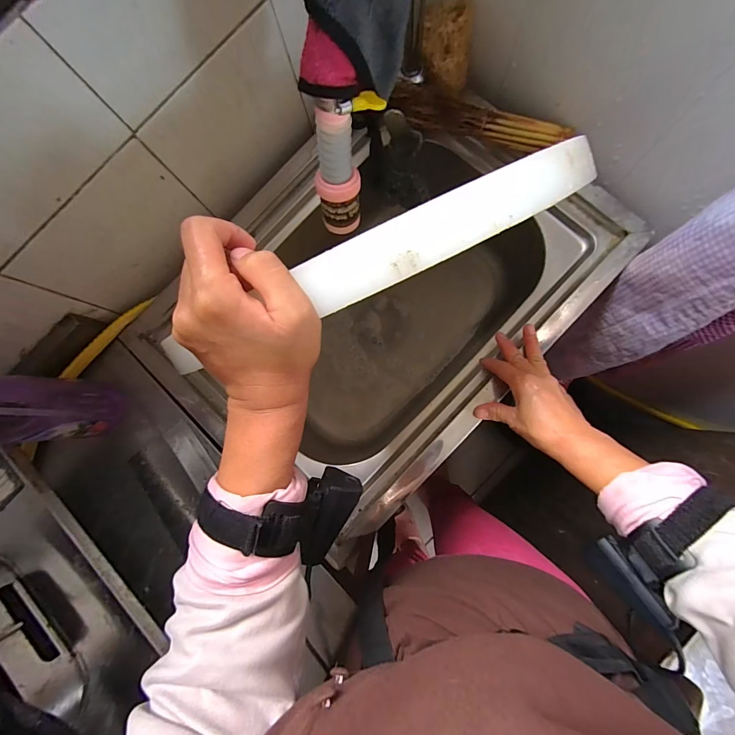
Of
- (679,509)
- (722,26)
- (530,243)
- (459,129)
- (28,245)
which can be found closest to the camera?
(679,509)

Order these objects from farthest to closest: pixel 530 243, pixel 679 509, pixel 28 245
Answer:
pixel 530 243 > pixel 28 245 > pixel 679 509

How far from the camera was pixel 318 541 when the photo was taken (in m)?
0.27

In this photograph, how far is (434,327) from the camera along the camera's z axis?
0.64m

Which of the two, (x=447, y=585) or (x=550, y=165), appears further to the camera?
(x=447, y=585)

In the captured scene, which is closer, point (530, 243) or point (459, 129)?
point (459, 129)

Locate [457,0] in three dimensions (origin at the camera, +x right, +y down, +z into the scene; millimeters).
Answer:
(101, -413, 402)

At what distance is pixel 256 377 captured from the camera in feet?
0.71

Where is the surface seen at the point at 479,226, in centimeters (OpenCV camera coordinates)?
(6.6, -8.3, 21.1)

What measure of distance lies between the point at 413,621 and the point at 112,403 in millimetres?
443

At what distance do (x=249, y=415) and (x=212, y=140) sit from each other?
0.39m

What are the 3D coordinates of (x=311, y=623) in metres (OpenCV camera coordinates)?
(-0.067, 0.305, 0.427)

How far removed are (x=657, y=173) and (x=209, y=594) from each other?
59.4 centimetres

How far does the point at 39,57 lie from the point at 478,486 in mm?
1176

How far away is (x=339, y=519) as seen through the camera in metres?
0.28

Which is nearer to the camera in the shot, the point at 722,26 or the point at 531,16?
the point at 722,26

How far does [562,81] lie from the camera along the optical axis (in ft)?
1.36

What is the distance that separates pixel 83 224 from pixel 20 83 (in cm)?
14.8

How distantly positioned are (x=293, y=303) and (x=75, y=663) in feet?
1.43

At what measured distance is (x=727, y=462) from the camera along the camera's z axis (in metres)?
0.51

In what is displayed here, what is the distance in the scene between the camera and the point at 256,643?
0.725 ft

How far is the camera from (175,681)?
204mm

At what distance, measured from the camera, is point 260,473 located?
228mm
